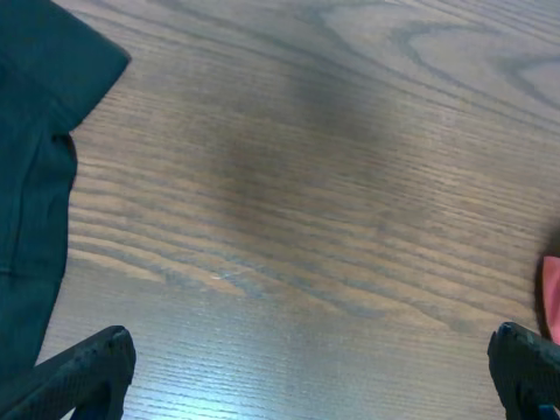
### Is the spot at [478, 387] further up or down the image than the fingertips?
down

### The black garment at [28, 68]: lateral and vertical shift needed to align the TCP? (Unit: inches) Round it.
left by 9, up by 2

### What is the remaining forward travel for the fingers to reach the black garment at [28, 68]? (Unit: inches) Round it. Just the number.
9

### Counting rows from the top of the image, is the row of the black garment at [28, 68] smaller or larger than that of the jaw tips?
smaller

